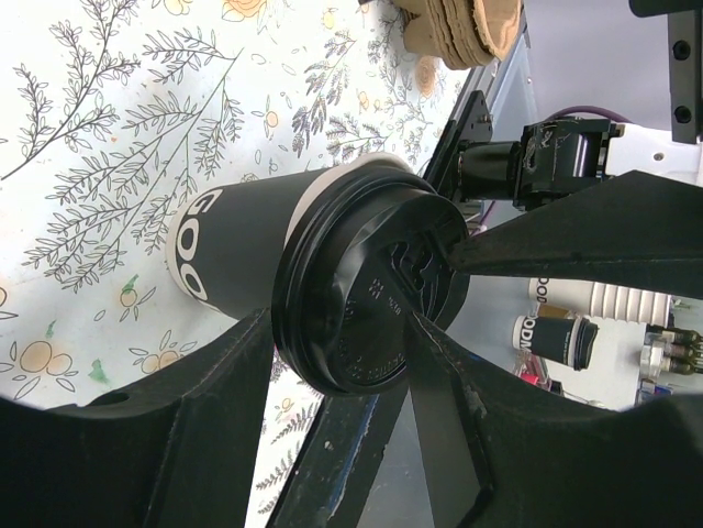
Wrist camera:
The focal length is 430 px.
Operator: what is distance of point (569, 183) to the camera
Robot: 377 millimetres
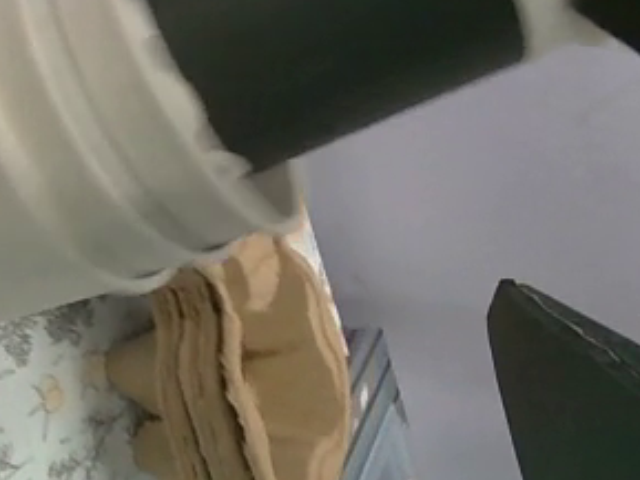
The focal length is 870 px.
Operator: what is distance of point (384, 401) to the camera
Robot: 684 millimetres
